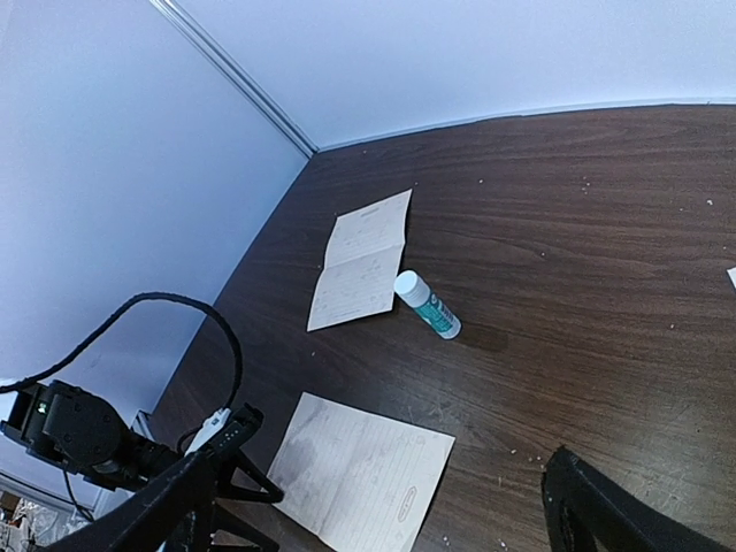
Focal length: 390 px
How much greater is the camera distance to the point at (x=416, y=79) than to the point at (x=431, y=231)? Use a full sentence.
=> Measured from the camera, the point at (x=416, y=79) sits behind the point at (x=431, y=231) by 10.4 centimetres.
Depth-wise, the point at (x=332, y=152) or the point at (x=230, y=355): which comes first? Use a full sentence.
=> Comparing the point at (x=332, y=152) with the point at (x=230, y=355), the nearer to the camera is the point at (x=230, y=355).
Guess how far the point at (x=90, y=496) is from the lens. Use a full sentence.
=> Measured from the camera, the point at (x=90, y=496) is 59.8 centimetres away.
Where along the depth axis is the point at (x=228, y=393), counting from the camera? Use a full sentence.
=> From the lens, the point at (x=228, y=393) is about 54.3 centimetres away.
